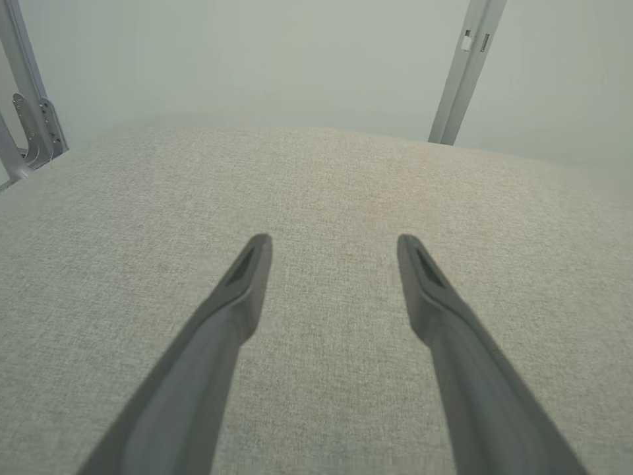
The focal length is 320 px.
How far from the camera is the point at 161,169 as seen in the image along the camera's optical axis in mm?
324

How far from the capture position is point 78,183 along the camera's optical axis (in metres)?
0.30

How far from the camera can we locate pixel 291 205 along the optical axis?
0.947 feet

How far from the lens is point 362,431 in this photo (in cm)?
16.6

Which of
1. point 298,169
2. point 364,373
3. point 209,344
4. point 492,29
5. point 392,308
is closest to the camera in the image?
point 209,344

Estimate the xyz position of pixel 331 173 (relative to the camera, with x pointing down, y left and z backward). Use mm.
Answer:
(-69, -17, -341)

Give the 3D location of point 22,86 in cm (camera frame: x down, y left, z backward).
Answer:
(-36.1, 70.4, -73.9)

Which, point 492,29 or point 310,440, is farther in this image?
point 492,29

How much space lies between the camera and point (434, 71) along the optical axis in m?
0.67

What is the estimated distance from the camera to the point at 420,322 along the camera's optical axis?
83 millimetres

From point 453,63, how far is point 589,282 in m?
0.59

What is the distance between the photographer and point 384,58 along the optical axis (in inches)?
26.24

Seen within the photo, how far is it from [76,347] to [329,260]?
6.46 inches

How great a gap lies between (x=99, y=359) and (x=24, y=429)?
0.141ft

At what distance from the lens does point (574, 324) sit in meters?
0.22

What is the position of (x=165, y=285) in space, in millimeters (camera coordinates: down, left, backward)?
(32, 99, -215)

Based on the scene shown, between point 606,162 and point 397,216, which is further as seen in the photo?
point 606,162

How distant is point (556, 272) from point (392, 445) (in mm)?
196

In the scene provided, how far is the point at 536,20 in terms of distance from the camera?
23.68 inches

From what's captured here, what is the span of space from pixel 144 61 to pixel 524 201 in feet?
2.68

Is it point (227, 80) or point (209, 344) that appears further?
point (227, 80)

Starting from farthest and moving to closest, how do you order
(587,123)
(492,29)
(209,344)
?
1. (587,123)
2. (492,29)
3. (209,344)

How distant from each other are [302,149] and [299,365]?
0.878ft
